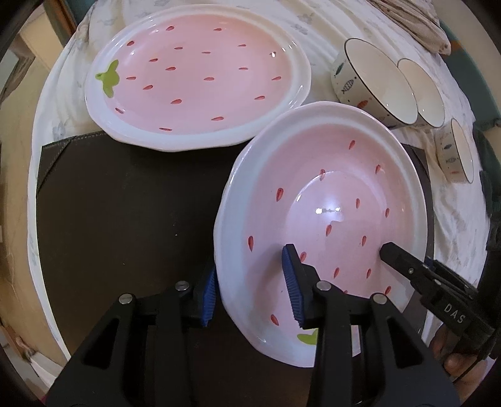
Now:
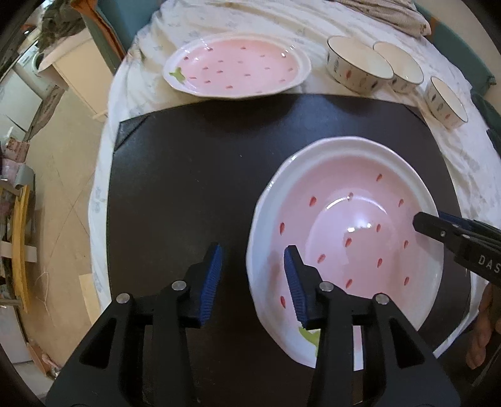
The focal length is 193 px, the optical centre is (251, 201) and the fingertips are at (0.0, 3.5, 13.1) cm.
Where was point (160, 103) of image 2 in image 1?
[82, 122]
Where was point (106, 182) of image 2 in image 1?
[35, 229]
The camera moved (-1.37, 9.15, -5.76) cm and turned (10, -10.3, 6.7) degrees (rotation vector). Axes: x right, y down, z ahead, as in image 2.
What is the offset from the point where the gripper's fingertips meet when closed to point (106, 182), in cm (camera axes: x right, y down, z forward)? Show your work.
In image 1: (35, 229)
Lens distortion: too large to triangulate
Depth by eye ≈ 16.7 cm
Right of the camera ≈ -15.9 cm
Down from the camera ≈ -2.0 cm
From the fingertips = (right, down, depth) - fingertips = (-15.9, -2.0, 16.7) - (0.0, 3.5, 13.1) = (-15.9, -5.5, 3.6) cm
Between the fingers? no
